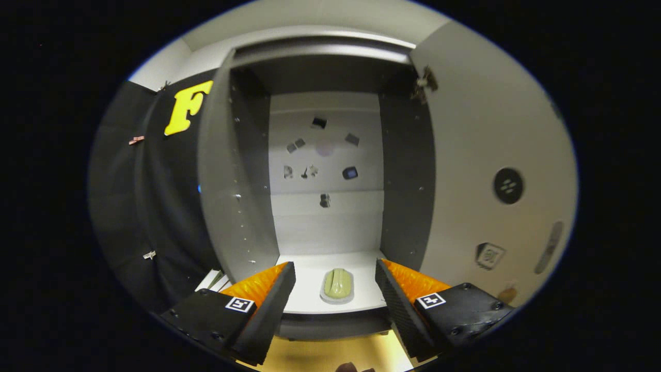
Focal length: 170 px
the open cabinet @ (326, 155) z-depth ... 0.50 m.
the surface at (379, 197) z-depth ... 0.53 m.
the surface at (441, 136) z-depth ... 0.23 m.
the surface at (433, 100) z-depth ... 0.22 m.
